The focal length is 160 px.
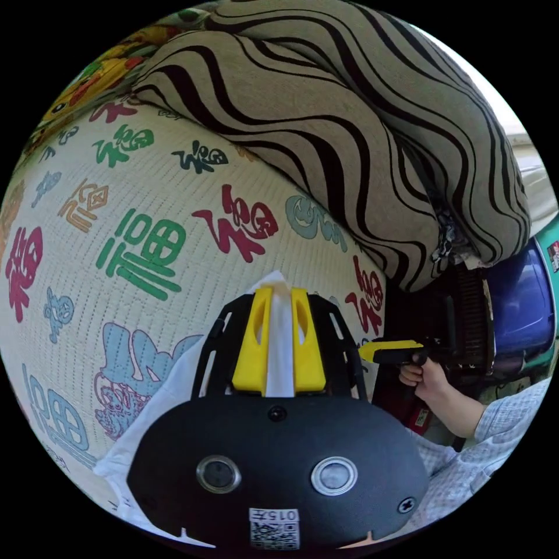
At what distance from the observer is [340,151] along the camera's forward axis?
0.694ft

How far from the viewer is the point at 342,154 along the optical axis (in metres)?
0.215

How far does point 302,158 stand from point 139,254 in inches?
11.20

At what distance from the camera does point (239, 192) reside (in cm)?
22.1

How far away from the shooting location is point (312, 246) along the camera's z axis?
0.955 ft

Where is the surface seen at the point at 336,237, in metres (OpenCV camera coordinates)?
(0.119, -0.106, 0.340)

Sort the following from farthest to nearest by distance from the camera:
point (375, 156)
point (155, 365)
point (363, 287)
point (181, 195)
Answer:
point (363, 287)
point (375, 156)
point (181, 195)
point (155, 365)

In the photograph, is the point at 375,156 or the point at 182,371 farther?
the point at 375,156

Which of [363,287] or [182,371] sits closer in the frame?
[182,371]

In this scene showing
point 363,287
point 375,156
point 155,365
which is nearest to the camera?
point 155,365

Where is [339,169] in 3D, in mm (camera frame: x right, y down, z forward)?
(100, -207, 238)

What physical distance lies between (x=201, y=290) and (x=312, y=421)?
166mm

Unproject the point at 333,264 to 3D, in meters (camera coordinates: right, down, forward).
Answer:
(0.101, -0.043, 0.315)

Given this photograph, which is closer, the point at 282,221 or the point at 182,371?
the point at 182,371

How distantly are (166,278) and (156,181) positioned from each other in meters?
0.134

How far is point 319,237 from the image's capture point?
1.013 ft

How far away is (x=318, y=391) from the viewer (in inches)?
2.37

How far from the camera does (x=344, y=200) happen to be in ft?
0.941

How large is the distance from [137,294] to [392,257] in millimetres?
509

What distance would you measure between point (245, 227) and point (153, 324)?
0.167m

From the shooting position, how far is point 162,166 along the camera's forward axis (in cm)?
15.2

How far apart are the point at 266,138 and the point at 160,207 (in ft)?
0.680

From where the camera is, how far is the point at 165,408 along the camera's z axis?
11.2 cm
